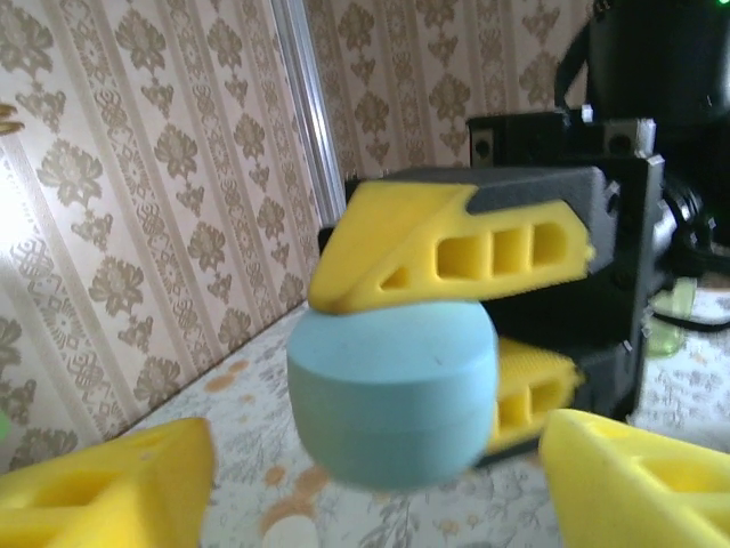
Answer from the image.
Input: closest to cam between the point at x=374, y=480 and the point at x=614, y=222?
(1) the point at x=374, y=480 (2) the point at x=614, y=222
Output: (1)
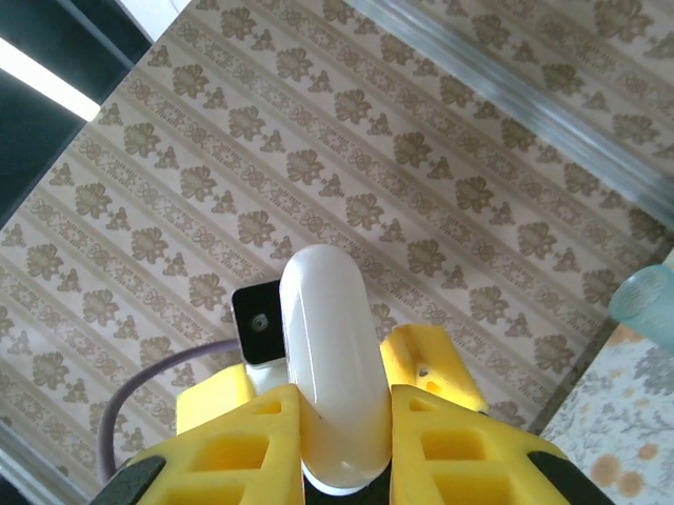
Input: closest to cam between the point at x=498, y=423 and the point at x=516, y=52?
(1) the point at x=516, y=52 (2) the point at x=498, y=423
Output: (2)
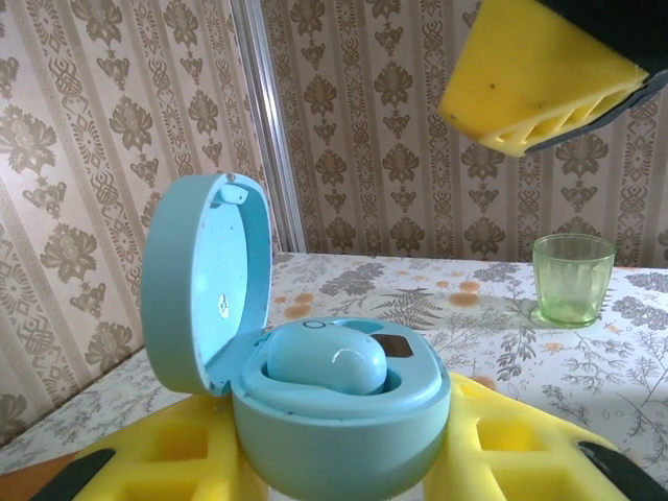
Input: closest to cam between the point at x=161, y=479 and the point at x=311, y=65?
(1) the point at x=311, y=65 (2) the point at x=161, y=479
Output: (2)
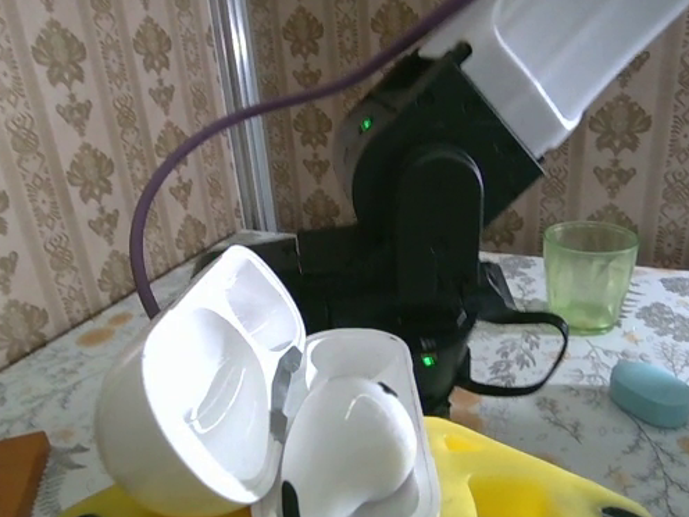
Input: closest to cam between the point at x=634, y=75 and the point at x=221, y=220?
(1) the point at x=221, y=220 (2) the point at x=634, y=75
Output: (2)
